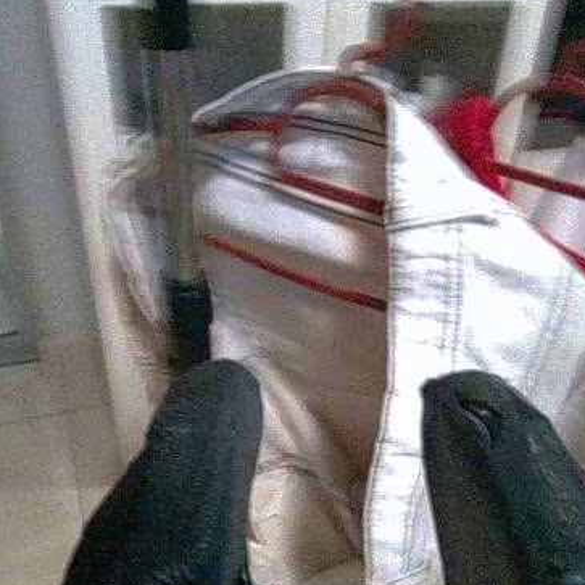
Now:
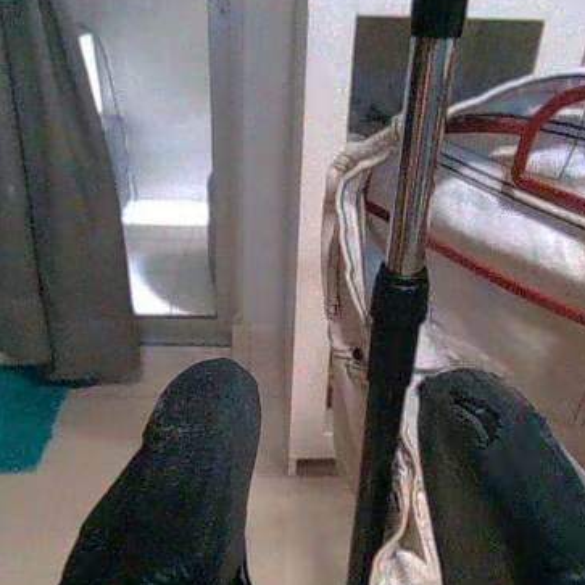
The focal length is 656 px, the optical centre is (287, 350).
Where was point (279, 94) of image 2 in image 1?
[38, 88]
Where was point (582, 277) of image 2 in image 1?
[346, 259]
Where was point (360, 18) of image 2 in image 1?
[104, 9]
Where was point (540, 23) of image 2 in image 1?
[281, 5]
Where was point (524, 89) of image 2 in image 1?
[264, 86]
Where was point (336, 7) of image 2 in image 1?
out of view
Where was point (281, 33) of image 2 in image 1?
[27, 23]
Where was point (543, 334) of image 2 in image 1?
[327, 315]
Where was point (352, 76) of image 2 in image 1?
[110, 67]
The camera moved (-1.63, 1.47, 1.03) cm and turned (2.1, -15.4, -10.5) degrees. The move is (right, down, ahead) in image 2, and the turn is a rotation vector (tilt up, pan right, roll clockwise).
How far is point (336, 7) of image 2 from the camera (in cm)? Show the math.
Match in image 1: out of view, so can't triangulate
Depth ~ 78.9 cm
